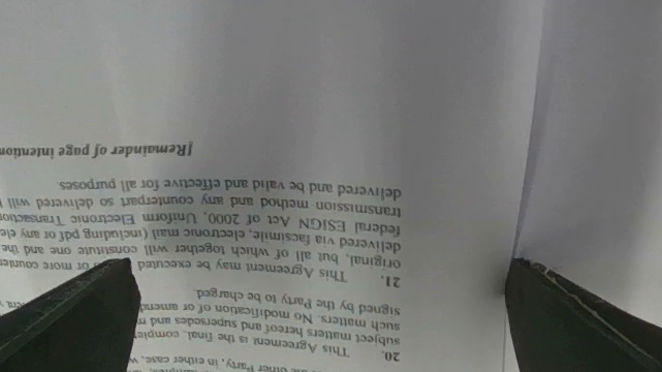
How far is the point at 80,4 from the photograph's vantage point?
139 millimetres

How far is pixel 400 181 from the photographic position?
0.482 ft

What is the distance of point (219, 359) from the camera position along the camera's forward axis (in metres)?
0.17

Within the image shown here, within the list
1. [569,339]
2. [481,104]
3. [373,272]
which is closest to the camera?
[569,339]

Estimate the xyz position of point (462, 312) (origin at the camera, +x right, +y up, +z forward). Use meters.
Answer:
(0.031, -0.030, 0.159)

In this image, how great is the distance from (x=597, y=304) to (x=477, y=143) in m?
0.04

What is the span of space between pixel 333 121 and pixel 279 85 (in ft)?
0.04

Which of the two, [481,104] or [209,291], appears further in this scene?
[209,291]

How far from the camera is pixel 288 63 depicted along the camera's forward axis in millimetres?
139

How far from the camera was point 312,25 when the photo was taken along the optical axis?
135 mm

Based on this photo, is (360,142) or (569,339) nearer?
(569,339)

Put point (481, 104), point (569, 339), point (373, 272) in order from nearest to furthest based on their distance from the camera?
point (569, 339)
point (481, 104)
point (373, 272)

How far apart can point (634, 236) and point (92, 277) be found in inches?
4.52

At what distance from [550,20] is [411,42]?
1.06 inches

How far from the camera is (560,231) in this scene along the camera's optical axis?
14.7 cm

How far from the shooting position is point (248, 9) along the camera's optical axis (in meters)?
0.14

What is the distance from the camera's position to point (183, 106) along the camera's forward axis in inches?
5.74

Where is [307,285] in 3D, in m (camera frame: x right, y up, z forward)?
(-0.006, -0.024, 0.161)

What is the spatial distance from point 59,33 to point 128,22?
0.64 inches

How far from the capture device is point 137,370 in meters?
0.18

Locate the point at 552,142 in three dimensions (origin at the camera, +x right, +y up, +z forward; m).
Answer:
(0.046, 0.009, 0.139)

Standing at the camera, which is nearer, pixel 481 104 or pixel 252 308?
pixel 481 104
